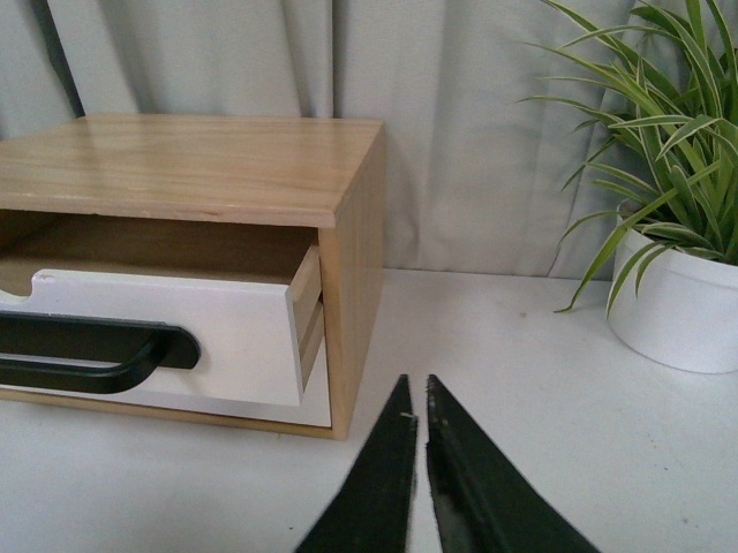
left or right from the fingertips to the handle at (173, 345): Left.
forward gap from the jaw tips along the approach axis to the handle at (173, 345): 120 millimeters.
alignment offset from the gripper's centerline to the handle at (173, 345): 114 millimeters left and 83 millimeters down.
